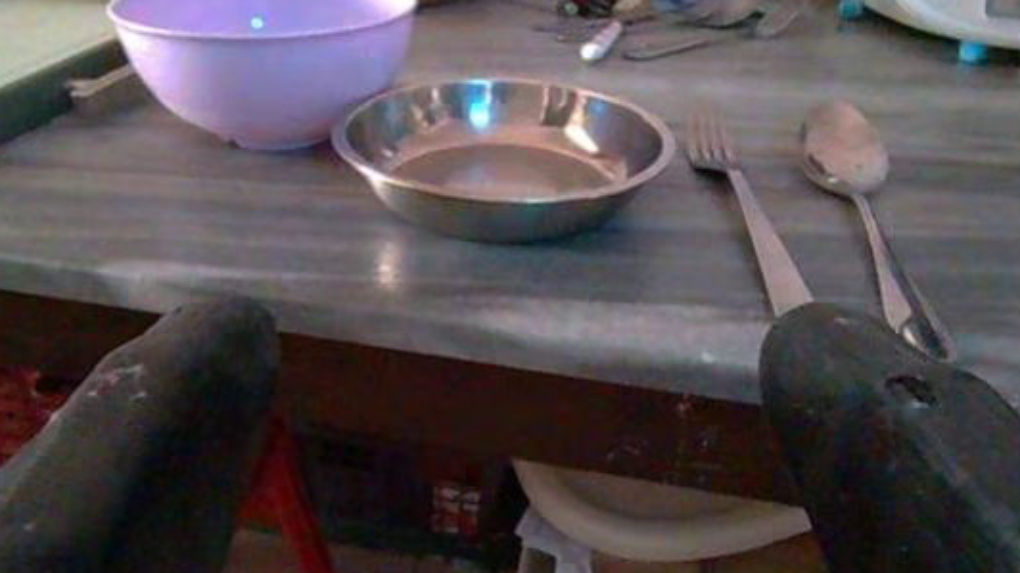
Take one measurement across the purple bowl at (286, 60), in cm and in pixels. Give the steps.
Real span ≈ 12.2 cm
Endpoints: (131, 60), (403, 60)
Span in the image = 403 - 131 = 272 px
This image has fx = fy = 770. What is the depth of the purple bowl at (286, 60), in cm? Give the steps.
Distance from the camera = focal length × real span / span in the image = 770 × 12.2 / 272 = 34.5 cm
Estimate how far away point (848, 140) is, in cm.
35.8
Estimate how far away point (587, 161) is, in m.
0.351
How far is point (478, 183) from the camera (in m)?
0.344
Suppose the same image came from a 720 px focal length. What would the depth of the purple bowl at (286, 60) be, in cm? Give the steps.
Distance from the camera = focal length × real span / span in the image = 720 × 12.2 / 272 = 32.3 cm
